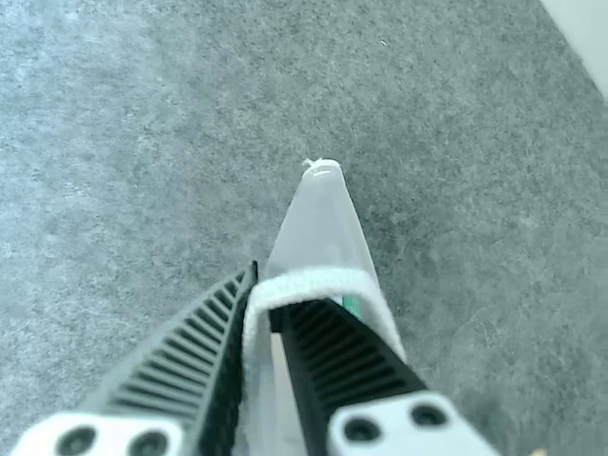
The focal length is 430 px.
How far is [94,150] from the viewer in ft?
0.825

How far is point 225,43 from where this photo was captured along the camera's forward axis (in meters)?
0.270

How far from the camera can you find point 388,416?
0.074 metres

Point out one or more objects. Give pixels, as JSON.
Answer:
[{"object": "pouch", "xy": [323, 218]}]

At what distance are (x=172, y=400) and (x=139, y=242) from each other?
192mm

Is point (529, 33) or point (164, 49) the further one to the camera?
point (529, 33)

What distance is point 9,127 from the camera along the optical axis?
0.791 ft

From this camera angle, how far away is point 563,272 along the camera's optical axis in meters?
0.333

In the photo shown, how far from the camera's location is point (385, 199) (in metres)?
0.295

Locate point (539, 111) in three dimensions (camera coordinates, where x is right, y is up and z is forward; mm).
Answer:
(178, 91, 327)

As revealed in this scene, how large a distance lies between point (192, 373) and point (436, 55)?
29.2cm

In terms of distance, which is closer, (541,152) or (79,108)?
(79,108)

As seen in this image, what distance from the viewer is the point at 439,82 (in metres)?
0.306

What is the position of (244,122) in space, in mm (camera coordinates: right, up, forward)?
(-38, 69, 272)

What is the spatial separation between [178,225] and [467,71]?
23.1 cm

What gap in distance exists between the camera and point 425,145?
303 mm

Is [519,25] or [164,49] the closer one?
[164,49]

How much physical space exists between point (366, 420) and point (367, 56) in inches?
10.57
